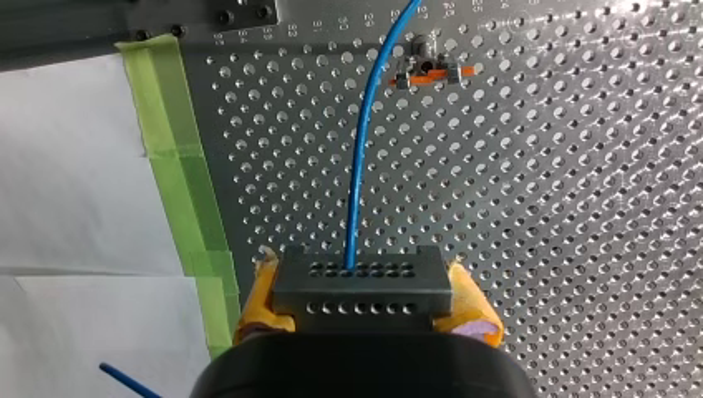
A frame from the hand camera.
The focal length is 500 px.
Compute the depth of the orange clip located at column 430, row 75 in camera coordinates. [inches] Roughly 9.3in
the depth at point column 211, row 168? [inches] Roughly 17.3in
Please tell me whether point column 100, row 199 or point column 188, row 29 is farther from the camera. Point column 100, row 199
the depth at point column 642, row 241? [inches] Roughly 16.7in
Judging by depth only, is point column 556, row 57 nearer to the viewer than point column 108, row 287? Yes
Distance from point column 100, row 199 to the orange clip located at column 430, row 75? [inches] Roughly 14.1in
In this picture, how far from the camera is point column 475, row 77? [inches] Roughly 15.2in
